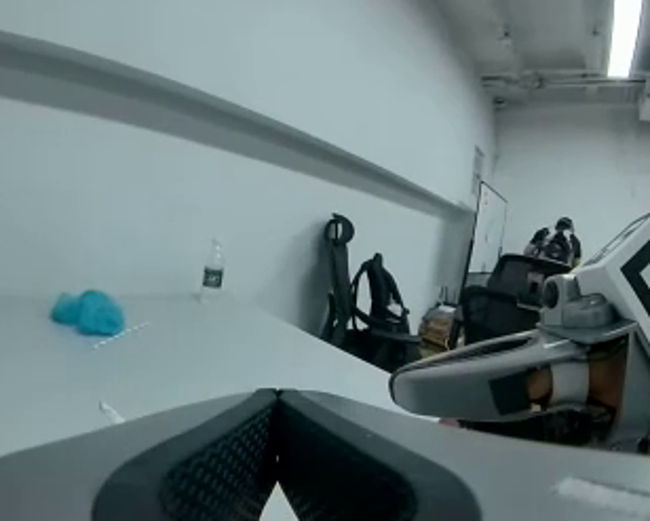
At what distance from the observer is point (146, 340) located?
0.643 meters

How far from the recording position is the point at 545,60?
9.241ft

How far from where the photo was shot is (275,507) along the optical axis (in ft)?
1.066

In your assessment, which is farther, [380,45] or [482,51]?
[482,51]

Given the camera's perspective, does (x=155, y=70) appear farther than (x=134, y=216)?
No

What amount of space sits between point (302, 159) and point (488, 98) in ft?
10.802

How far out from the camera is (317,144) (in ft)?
4.993

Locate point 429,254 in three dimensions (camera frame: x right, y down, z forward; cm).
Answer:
(101.6, -5.7, 308.9)

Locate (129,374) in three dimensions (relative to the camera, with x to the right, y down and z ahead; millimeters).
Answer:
(-350, 216, 499)

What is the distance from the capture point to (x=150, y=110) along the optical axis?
0.939m

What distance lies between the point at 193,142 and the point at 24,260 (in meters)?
0.729

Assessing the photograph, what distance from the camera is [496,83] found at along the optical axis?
128.95 inches

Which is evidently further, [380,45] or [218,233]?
[380,45]

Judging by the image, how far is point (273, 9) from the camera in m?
1.093

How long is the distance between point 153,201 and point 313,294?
105.1 centimetres

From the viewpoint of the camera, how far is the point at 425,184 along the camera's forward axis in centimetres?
238.5

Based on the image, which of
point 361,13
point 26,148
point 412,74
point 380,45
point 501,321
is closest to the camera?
point 26,148

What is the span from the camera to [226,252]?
4.305 feet

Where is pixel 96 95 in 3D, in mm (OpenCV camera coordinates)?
(-723, -537, 785)

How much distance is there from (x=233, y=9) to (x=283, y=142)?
0.628 m

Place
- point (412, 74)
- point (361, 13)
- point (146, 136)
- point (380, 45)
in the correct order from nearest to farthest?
point (146, 136) < point (361, 13) < point (380, 45) < point (412, 74)

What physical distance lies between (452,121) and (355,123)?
1.561 metres

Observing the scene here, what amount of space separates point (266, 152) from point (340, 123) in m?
0.423
